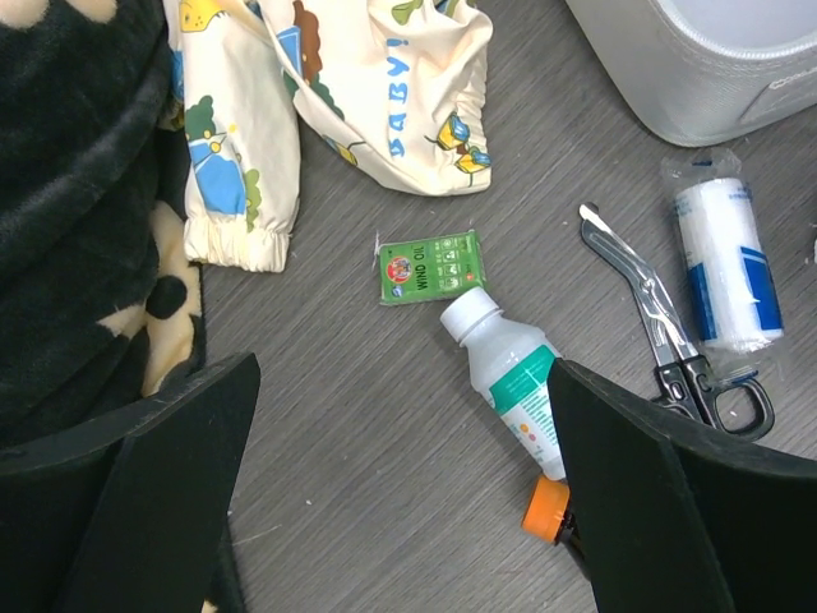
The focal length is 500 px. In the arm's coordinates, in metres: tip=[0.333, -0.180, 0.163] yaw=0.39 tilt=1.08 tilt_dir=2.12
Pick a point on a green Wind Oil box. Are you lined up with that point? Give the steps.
Green Wind Oil box: pixel (432, 268)
Going straight down, the gripper lands at: (472, 381)
Error right in the image ~ -0.019 m
Error up in the image ~ 0.062 m
Image right, in the arm's axes = (cos(yaw), sin(yaw)) = (cos(0.39), sin(0.39)) = (0.925, 0.380)
Image up, in the arm's axes = (-sin(yaw), cos(yaw)) = (-0.380, 0.925)
Move = error right * image right + error up * image up = -0.019 * (0.925, 0.380) + 0.062 * (-0.380, 0.925) = (-0.041, 0.050) m
New position = tip + move = (0.333, -0.180) + (-0.041, 0.050) = (0.292, -0.130) m
Distance to move = sqrt((-0.041)**2 + 0.050**2) = 0.065 m
Lined up (within 0.02 m)? 0.065 >= 0.02, so no
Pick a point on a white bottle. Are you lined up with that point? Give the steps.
White bottle: pixel (512, 356)
Going straight down, the gripper lands at: (472, 381)
Error right in the image ~ 0.026 m
Error up in the image ~ 0.011 m
Image right, in the arm's axes = (cos(yaw), sin(yaw)) = (cos(0.39), sin(0.39)) = (0.925, 0.380)
Image up, in the arm's axes = (-sin(yaw), cos(yaw)) = (-0.380, 0.925)
Move = error right * image right + error up * image up = 0.026 * (0.925, 0.380) + 0.011 * (-0.380, 0.925) = (0.020, 0.020) m
New position = tip + move = (0.333, -0.180) + (0.020, 0.020) = (0.353, -0.160) m
Distance to move = sqrt(0.020**2 + 0.020**2) = 0.028 m
Lined up (within 0.02 m)? 0.028 >= 0.02, so no
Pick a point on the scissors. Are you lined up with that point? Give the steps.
Scissors: pixel (691, 386)
Going straight down, the gripper lands at: (472, 381)
Error right in the image ~ 0.113 m
Error up in the image ~ -0.002 m
Image right, in the arm's axes = (cos(yaw), sin(yaw)) = (cos(0.39), sin(0.39)) = (0.925, 0.380)
Image up, in the arm's axes = (-sin(yaw), cos(yaw)) = (-0.380, 0.925)
Move = error right * image right + error up * image up = 0.113 * (0.925, 0.380) + (-0.002) * (-0.380, 0.925) = (0.105, 0.041) m
New position = tip + move = (0.333, -0.180) + (0.105, 0.041) = (0.438, -0.139) m
Distance to move = sqrt(0.105**2 + 0.041**2) = 0.113 m
Lined up (within 0.02 m)? 0.113 >= 0.02, so no
